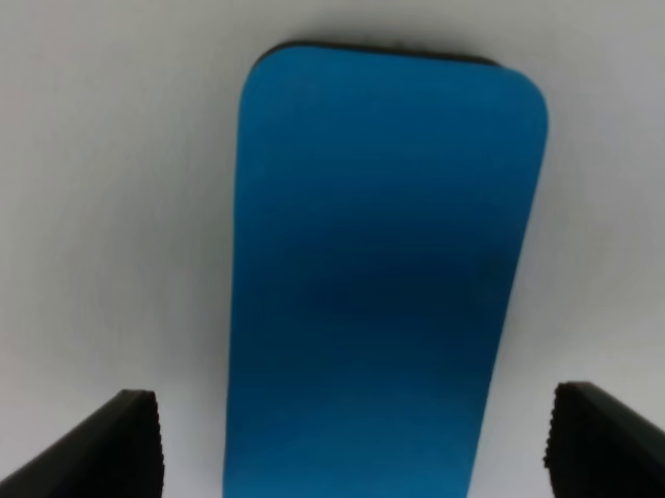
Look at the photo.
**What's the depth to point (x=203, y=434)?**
Approximately 14.4 cm.

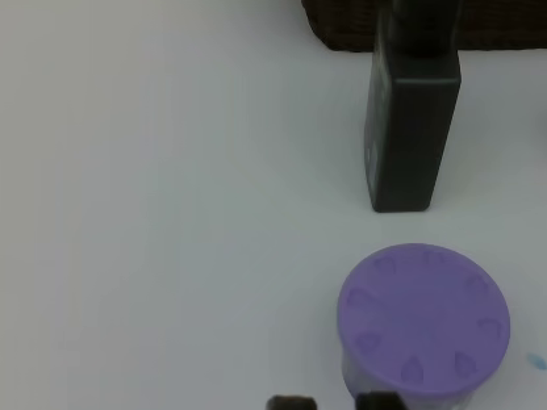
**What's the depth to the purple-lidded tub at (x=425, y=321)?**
Approximately 34.5 cm.

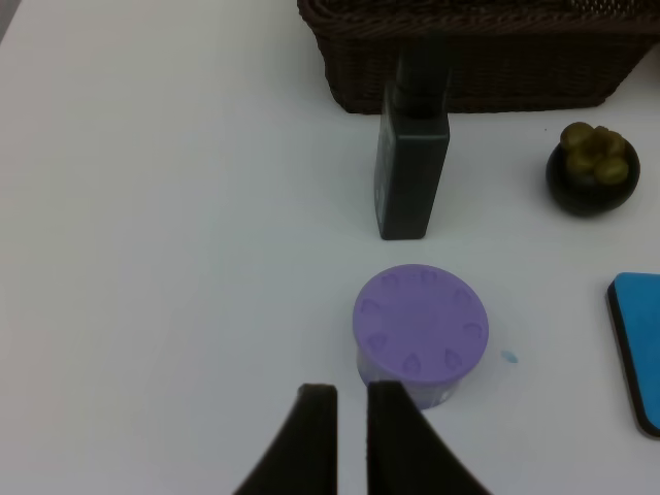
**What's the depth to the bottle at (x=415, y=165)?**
Approximately 38.4 cm.

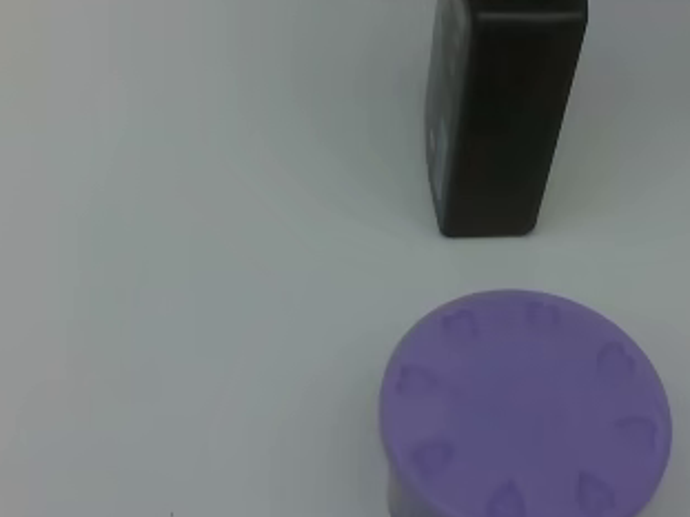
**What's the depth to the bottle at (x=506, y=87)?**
Approximately 38.8 cm.

